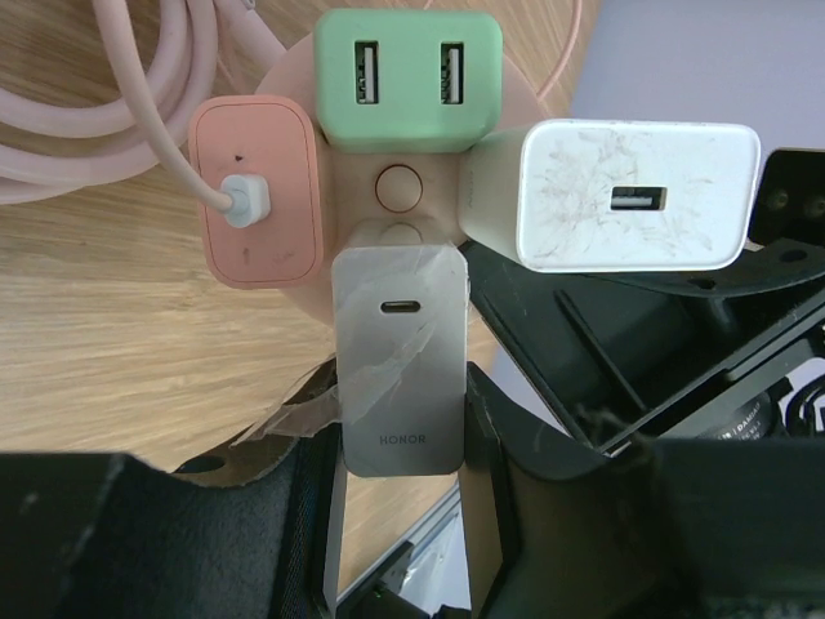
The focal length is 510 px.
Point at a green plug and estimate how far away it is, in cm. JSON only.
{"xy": [407, 80], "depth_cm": 9.7}
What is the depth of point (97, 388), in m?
0.177
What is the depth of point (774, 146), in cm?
58.0
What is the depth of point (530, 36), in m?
0.444
